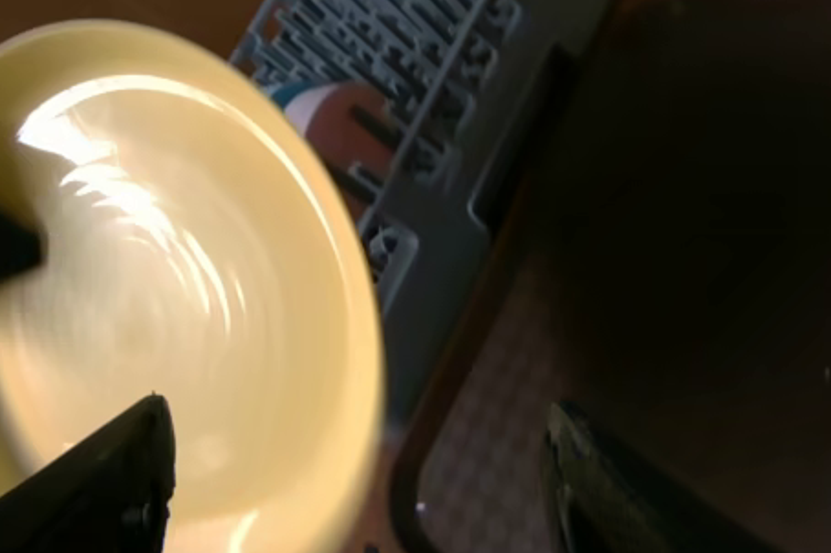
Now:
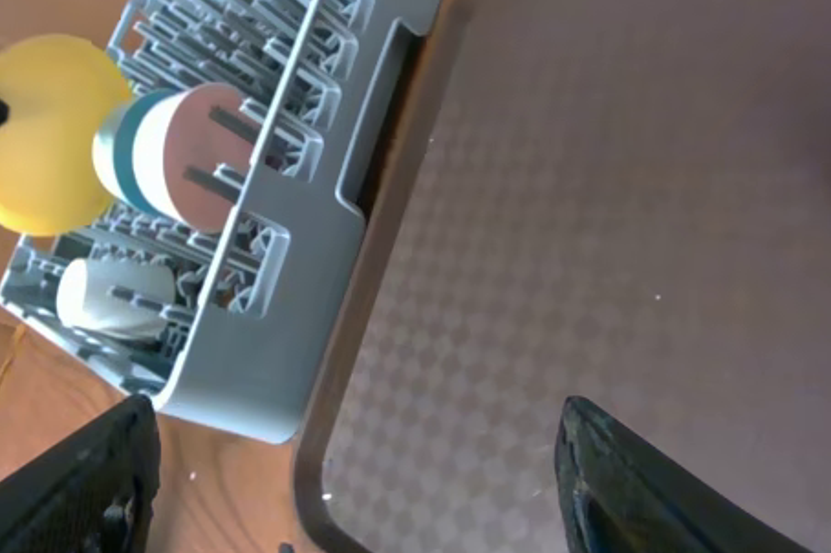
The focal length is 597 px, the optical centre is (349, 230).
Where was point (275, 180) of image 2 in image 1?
[411, 187]
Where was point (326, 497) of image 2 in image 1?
[420, 506]
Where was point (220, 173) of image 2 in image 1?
[355, 171]
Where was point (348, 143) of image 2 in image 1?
[486, 160]
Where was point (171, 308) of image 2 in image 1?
hidden
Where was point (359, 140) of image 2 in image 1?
[498, 157]
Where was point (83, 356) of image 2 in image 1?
hidden
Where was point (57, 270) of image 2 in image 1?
hidden
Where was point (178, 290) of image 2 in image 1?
hidden
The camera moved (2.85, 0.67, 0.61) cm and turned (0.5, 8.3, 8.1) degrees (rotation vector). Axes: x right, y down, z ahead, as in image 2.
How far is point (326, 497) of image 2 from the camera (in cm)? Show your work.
In image 1: (420, 506)
Lens distortion: small
With the camera's turn undone = (420, 506) rotated by (-0.5, -8.3, -8.1) degrees = (372, 503)
Shift in x = 372 − 326 = 46 px
Pixels from centre = 372 − 349 = 23 px
Depth = (focal length × move right − pixels from centre × move ahead) / shift = (597 × 2.85 − 23 × 0.61) / 46 = (1701.45 − 14.03) / 46 = 1687.42 / 46 = 36.7 cm
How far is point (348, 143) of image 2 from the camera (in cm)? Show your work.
In image 1: (486, 160)
Lens distortion: small
With the camera's turn undone = (486, 160) rotated by (-0.5, -8.3, -8.1) degrees = (387, 155)
Shift in x = 387 − 348 = 39 px
Pixels from centre = 387 − 349 = 38 px
Depth = (focal length × move right − pixels from centre × move ahead) / shift = (597 × 2.85 − 38 × 0.61) / 39 = (1701.45 − 23.18) / 39 = 1678.27 / 39 = 43.0 cm
